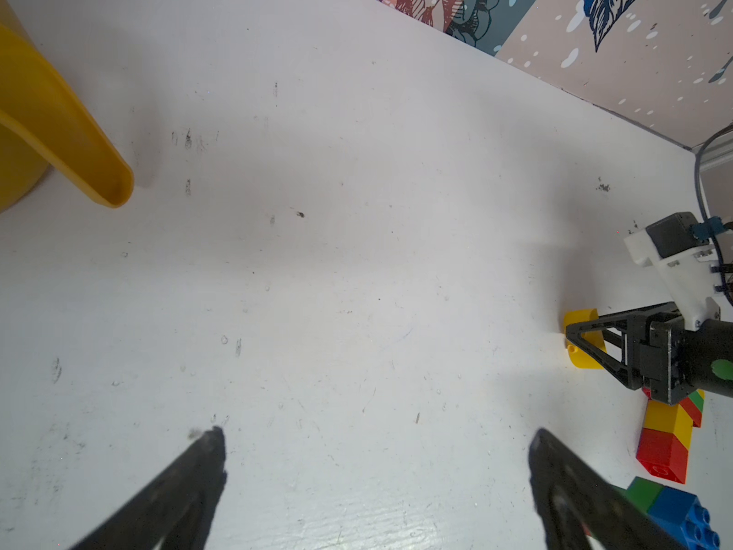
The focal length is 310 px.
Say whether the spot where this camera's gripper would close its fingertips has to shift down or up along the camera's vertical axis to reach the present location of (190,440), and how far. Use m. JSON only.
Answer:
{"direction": "down", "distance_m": 0.052}

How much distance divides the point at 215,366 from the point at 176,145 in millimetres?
157

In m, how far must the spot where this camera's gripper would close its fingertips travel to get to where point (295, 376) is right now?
0.154

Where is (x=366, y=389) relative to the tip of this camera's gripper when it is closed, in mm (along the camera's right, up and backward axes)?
(-2, -40, -160)

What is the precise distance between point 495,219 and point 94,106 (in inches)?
14.55

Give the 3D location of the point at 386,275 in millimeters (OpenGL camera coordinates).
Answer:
(19, 0, -284)

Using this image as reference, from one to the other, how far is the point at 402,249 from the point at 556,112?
0.350 metres

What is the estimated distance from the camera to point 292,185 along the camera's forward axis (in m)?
0.266

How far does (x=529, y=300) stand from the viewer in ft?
1.141

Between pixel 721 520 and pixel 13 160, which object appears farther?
pixel 721 520

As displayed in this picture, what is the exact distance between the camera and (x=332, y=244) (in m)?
0.270

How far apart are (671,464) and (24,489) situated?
0.562 metres

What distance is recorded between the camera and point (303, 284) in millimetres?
253

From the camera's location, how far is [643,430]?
0.379 meters

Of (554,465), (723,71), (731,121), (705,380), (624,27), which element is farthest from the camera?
(731,121)

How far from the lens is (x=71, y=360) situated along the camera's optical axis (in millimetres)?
191

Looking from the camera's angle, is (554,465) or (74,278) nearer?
(554,465)

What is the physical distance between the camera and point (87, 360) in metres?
0.194

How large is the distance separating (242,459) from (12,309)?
0.159m

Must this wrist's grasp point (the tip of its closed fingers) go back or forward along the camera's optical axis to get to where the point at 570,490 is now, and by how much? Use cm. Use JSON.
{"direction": "back", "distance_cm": 2.1}

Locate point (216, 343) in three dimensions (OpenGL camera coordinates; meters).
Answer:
(-0.105, -0.045, -0.222)

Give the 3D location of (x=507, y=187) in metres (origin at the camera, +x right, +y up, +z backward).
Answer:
(0.172, 0.100, -0.370)

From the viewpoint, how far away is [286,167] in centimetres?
26.6

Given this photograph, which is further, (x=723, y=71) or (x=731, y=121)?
(x=731, y=121)

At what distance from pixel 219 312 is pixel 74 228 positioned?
0.101 meters

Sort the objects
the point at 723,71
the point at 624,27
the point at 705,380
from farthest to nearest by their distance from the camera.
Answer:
the point at 723,71
the point at 624,27
the point at 705,380

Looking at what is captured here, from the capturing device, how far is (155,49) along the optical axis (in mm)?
243
